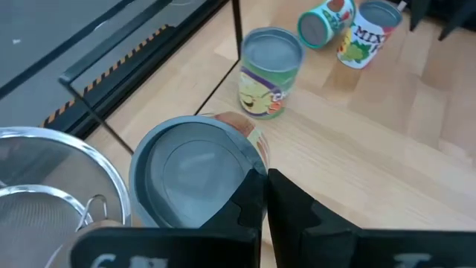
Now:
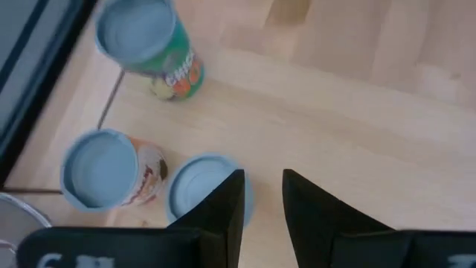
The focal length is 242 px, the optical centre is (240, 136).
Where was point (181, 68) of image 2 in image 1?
[286, 91]
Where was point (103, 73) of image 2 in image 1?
[185, 88]
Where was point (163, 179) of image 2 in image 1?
hidden
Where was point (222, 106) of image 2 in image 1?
[298, 131]
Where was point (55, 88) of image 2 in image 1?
[139, 89]
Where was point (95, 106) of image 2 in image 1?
[173, 112]
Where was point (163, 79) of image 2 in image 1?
[274, 93]
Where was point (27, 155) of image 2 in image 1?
[98, 138]
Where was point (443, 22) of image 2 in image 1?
[456, 115]
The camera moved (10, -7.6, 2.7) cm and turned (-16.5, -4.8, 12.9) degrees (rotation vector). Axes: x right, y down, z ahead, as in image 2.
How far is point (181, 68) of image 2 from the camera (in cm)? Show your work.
In image 1: (286, 91)
Lens distortion: small
Corrected for the turn = (286, 91) rotated by (16.5, 4.8, -12.9) degrees = (292, -2)
Disparity in x = 292 − 181 = 111 px
Pixels from centre = 292 − 240 = 52 px
Depth = (focal length × move right − pixels from centre × move ahead) ÷ disparity = (242 × 10 − 52 × 2.7) ÷ 111 = (2420 − 140.4) ÷ 111 = 2279.6 ÷ 111 = 20.5 cm
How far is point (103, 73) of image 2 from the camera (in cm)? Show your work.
In image 1: (185, 88)
Lens distortion: small
Corrected for the turn = (185, 88) rotated by (16.5, 4.8, -12.9) degrees = (183, 24)
Disparity in x = 183 − 103 = 80 px
Pixels from centre = 183 − 240 = -57 px
Depth = (focal length × move right − pixels from centre × move ahead) ÷ disparity = (242 × 10 − (-57) × 2.7) ÷ 80 = (2420 − (-153.9)) ÷ 80 = 2573.9 ÷ 80 = 32.2 cm
